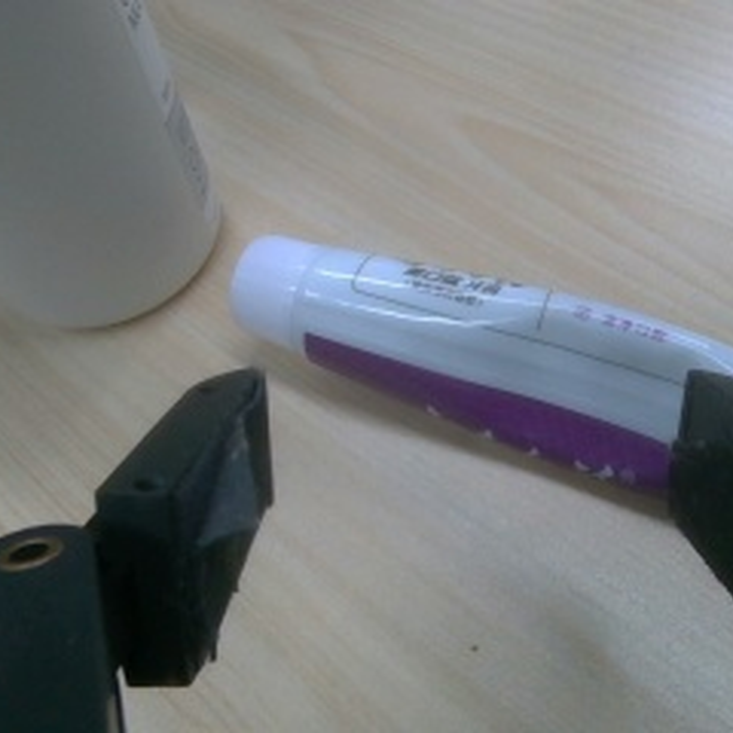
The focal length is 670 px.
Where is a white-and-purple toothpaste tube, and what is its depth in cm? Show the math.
Location: (539, 364)
Endpoints: (622, 481), (673, 327)
Span in pixels = sqrt((673 - 622)^2 + (481 - 327)^2) = 162 px
Real span ≈ 3.6 cm
Depth = focal length * real span / span in pixels = 670 * 3.6 / 162 = 14.9 cm
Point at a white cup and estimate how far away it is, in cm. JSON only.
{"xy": [1, 105], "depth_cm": 12.7}
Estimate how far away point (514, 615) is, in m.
0.14
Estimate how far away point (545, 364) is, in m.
0.15
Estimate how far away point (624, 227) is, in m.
0.20
